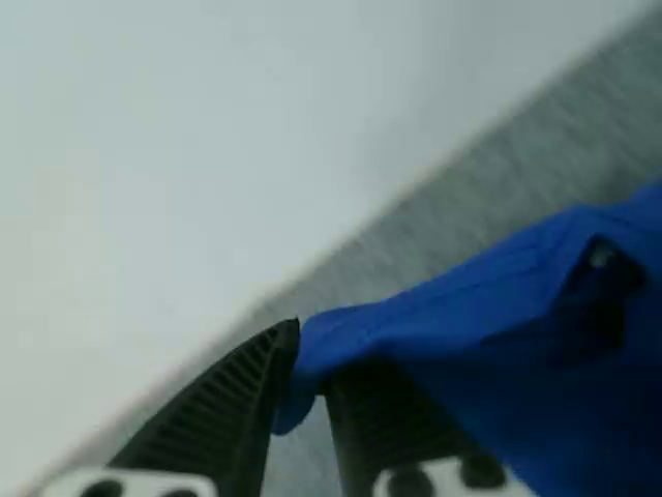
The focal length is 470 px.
Q1. Is point x=391, y=195 set back farther from the camera than point x=180, y=132?
A1. yes

Q2. So how far away from us is point x=538, y=90 in this picture, in mm? Just the number.
A2. 299

Q3. What's the z-distance of point x=218, y=438 from the camera, in mm? Just the number.
A3. 86

Q4. Give the depth of point x=574, y=159 relative to the camera. Report lengths in mm. Just the number.
A4. 259

Q5. Is it the case that point x=197, y=303 lies farther from the camera than point x=624, y=123?
A5. yes

Q6. Length of the straight line joining point x=218, y=438 and point x=624, y=123, in mm? Just the number.
A6. 264

Q7. In three-dimensional space, how far apart are point x=574, y=159 and point x=197, y=303, in mm? Just the number.
A7. 268

